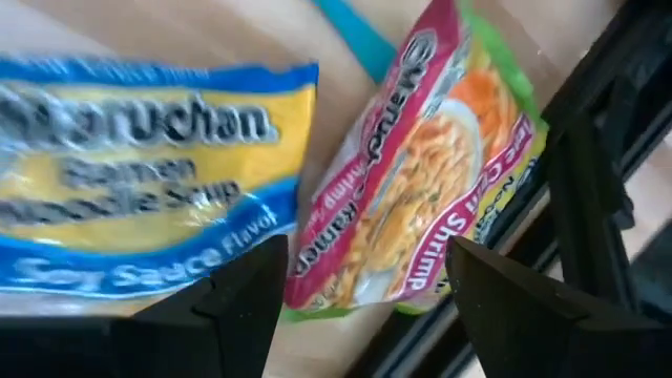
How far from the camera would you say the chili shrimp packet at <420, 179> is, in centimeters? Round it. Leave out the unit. 13
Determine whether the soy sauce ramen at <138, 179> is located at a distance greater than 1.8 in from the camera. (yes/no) Yes
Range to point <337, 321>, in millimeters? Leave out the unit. 215
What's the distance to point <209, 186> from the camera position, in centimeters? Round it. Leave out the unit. 12
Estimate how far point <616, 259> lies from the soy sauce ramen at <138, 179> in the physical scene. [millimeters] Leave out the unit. 190
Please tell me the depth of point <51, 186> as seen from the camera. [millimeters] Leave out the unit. 96
